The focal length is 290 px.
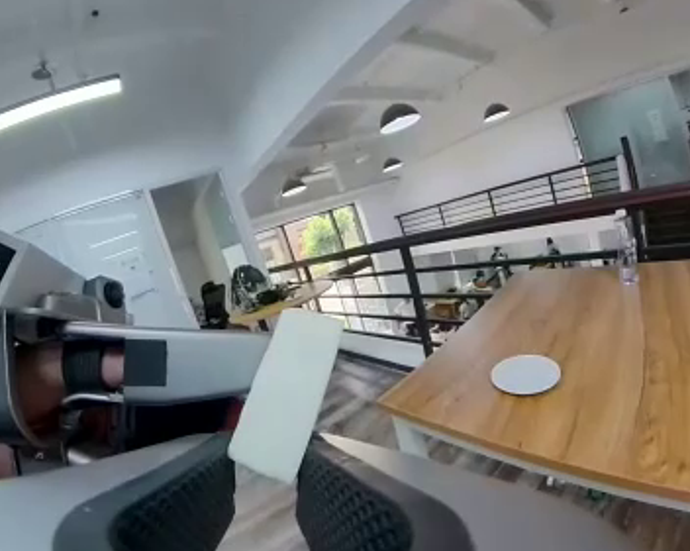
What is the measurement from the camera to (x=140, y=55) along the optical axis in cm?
204.3

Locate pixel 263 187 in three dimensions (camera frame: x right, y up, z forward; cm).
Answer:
(-165.1, 188.9, 594.7)

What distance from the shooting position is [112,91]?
1650 millimetres

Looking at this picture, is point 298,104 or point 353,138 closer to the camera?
point 298,104

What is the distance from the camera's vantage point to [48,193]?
6.771ft

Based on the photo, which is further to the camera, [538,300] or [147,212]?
[147,212]

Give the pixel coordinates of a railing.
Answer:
(502, 261)

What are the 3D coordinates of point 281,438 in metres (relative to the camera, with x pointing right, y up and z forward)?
(-0.020, -0.058, 0.095)

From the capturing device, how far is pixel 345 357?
2.907 metres

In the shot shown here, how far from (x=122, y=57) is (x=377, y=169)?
636.4cm

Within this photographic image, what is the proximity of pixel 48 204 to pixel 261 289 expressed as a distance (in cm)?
252.9

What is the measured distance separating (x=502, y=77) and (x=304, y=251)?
6019 mm

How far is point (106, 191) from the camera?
2.478 metres

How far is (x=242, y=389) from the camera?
4.63 inches

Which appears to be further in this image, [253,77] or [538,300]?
[253,77]

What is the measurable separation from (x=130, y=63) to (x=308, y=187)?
465.9 cm

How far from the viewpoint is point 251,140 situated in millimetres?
2973

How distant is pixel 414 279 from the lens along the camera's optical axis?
7.002ft
